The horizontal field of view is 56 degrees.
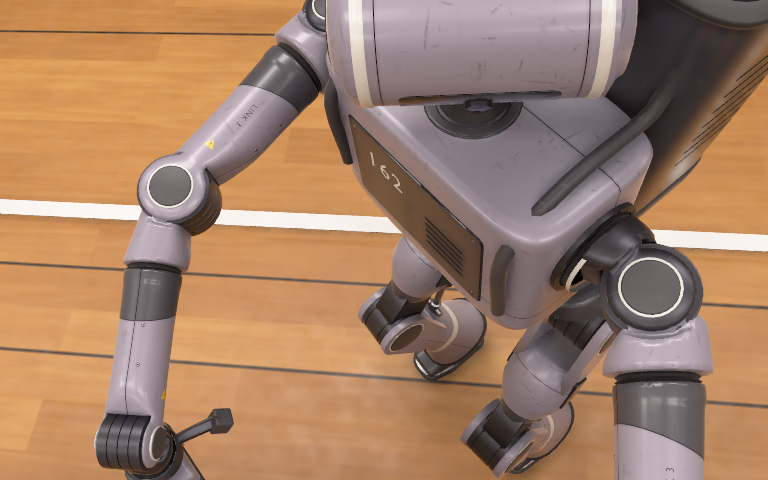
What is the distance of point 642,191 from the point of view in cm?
84.3

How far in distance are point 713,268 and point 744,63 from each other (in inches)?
55.41

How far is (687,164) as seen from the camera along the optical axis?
890mm

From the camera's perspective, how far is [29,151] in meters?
2.321

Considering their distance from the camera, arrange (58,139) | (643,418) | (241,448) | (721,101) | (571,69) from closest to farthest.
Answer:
(571,69) < (643,418) < (721,101) < (241,448) < (58,139)

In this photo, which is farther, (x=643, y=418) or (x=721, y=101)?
(x=721, y=101)

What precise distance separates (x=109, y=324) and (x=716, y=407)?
5.218 ft

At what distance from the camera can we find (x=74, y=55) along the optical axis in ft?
8.226

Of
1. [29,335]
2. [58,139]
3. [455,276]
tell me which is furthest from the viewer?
[58,139]

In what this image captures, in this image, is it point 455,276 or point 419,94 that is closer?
point 419,94

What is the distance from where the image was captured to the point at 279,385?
1871 mm

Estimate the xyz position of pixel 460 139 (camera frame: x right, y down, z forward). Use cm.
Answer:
(7.6, -10.0, 72.0)

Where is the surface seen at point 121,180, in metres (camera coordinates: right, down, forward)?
(-0.810, -0.184, 2.232)

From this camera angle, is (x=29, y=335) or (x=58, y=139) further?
(x=58, y=139)

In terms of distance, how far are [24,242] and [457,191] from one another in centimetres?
185.4

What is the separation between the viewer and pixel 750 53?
2.054 ft

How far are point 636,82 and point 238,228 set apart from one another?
1.568m

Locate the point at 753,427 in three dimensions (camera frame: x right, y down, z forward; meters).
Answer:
(0.876, 0.444, 1.714)

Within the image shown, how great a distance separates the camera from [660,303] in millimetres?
663

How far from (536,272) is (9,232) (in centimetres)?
194.5

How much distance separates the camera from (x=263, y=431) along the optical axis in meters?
1.818

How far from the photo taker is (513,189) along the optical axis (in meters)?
0.686

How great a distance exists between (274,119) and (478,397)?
1.139 m
